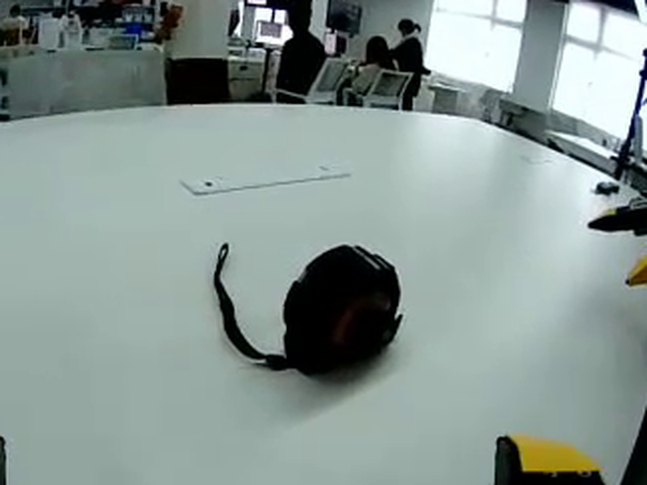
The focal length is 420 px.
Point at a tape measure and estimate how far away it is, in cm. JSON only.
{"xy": [341, 305], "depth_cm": 27.3}
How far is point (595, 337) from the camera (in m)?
0.37
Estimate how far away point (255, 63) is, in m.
3.49
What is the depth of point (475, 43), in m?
5.38
